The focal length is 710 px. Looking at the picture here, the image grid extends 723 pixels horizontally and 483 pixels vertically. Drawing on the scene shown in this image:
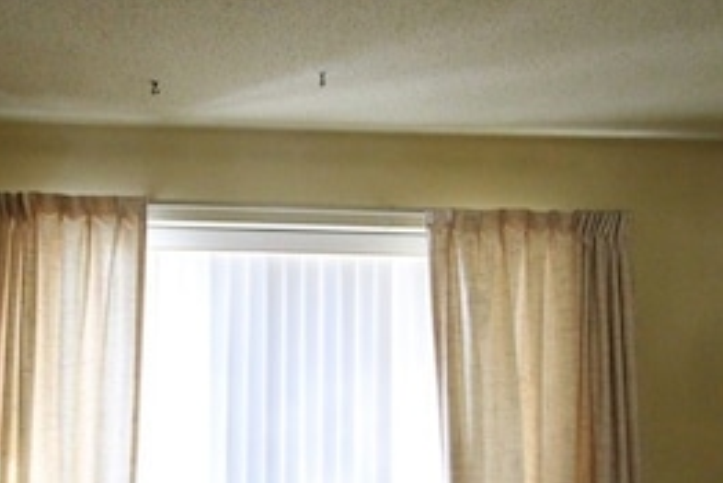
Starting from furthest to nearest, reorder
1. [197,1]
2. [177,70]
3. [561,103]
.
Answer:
[561,103]
[177,70]
[197,1]

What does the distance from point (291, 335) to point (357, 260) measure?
39 centimetres

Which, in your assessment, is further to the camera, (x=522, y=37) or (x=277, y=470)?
(x=277, y=470)

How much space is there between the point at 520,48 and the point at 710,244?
1385mm

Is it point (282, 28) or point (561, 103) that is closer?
point (282, 28)

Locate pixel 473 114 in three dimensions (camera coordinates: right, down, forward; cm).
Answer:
(37, -43, 266)

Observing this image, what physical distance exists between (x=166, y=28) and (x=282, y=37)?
0.31m

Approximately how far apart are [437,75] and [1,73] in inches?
52.4

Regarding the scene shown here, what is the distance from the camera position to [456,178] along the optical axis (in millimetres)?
2872

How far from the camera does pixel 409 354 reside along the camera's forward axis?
279cm

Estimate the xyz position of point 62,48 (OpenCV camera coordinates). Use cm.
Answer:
(-85, -53, 200)

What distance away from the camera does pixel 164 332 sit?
2.63 meters

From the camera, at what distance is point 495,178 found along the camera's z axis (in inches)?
114

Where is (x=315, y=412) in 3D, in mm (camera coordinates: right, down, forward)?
(-187, 666, 2672)

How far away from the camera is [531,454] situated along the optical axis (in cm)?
264

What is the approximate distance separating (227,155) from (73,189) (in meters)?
0.59

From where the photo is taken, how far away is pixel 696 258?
9.73 feet

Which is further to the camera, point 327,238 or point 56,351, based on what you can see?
point 327,238

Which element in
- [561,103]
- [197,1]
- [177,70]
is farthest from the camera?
[561,103]

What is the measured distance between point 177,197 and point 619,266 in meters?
1.66

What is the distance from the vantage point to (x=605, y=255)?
9.14ft

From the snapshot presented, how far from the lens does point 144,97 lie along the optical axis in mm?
2389

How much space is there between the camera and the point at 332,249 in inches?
110
